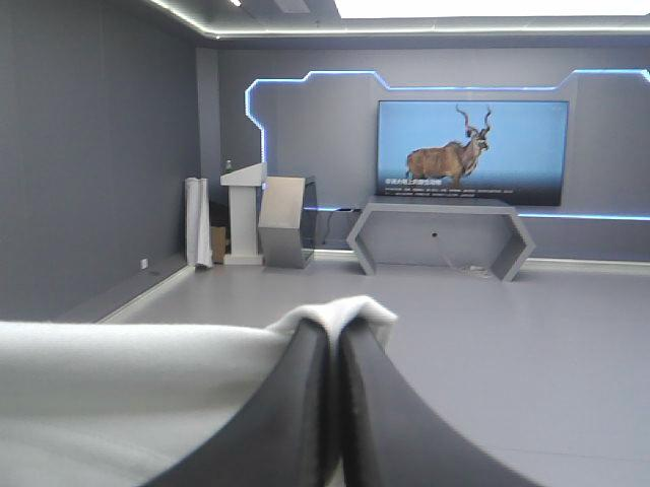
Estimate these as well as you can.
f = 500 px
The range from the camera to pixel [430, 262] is 2.83 m.
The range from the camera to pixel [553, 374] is 1.55 m.
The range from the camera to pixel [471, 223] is 2.75 m.
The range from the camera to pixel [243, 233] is 2.80 m.
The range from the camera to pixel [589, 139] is 2.56 m.
